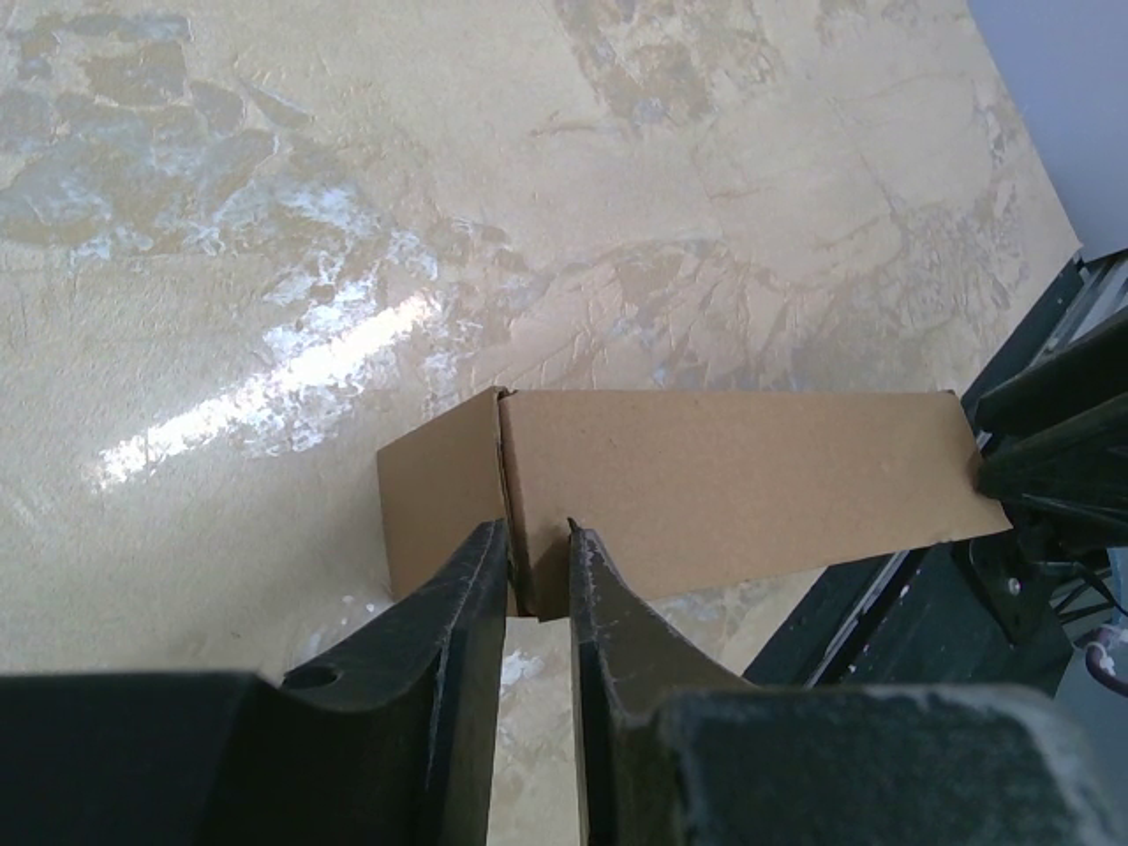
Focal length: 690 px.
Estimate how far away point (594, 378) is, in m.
0.277
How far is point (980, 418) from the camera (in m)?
0.261
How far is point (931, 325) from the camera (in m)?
0.411
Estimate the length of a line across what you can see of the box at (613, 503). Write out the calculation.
Physical span ≈ 20.5 cm
Opposite edges: (382, 501), (999, 508)
Span in the image = √((999 − 382)² + (508 − 501)²) = 617 px
